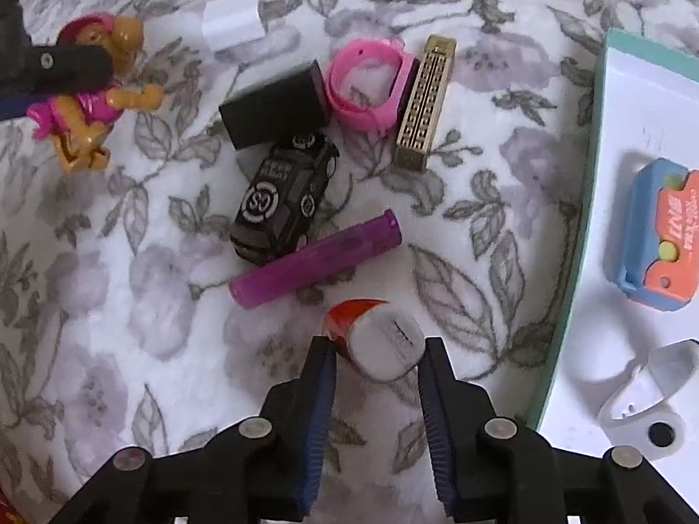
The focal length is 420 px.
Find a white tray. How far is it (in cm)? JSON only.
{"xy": [662, 103], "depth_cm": 20.0}
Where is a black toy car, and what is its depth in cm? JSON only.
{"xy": [275, 217], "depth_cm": 18.0}
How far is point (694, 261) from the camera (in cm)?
14.6
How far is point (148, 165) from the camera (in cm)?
23.7
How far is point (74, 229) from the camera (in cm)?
22.8
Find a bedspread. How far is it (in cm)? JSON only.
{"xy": [81, 319], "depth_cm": 20.3}
